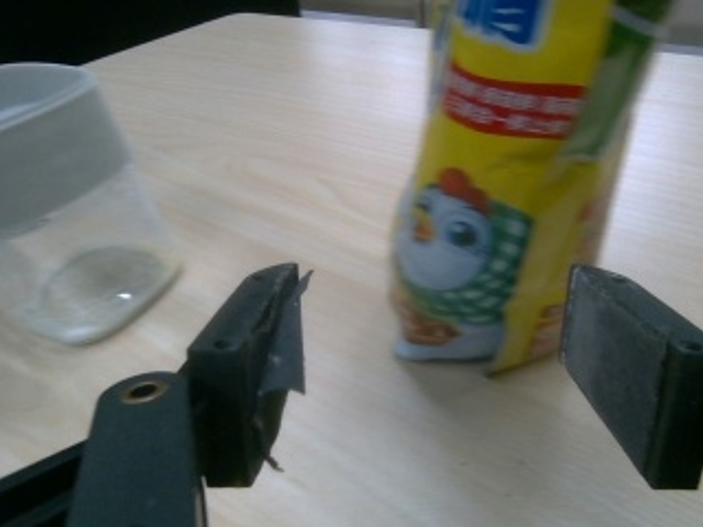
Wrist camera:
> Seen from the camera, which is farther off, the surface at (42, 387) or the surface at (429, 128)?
I'd go with the surface at (42, 387).
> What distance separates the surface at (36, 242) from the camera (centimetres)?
20.6 centimetres, roughly.
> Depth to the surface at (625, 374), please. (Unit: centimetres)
7.9 centimetres or so.
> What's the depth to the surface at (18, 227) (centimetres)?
19.3 centimetres from the camera.
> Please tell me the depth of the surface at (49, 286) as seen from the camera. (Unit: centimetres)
About 22.1 centimetres from the camera.
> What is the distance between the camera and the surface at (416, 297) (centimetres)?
Depth: 16.2 centimetres.
